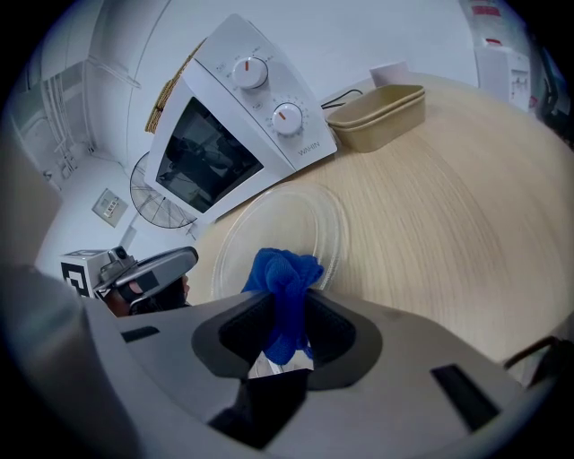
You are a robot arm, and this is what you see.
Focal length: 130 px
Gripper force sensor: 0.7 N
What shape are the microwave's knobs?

round

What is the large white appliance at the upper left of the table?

a microwave

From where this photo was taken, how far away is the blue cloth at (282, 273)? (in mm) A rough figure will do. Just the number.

103

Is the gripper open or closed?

closed on something blue

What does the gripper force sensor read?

0.7 N

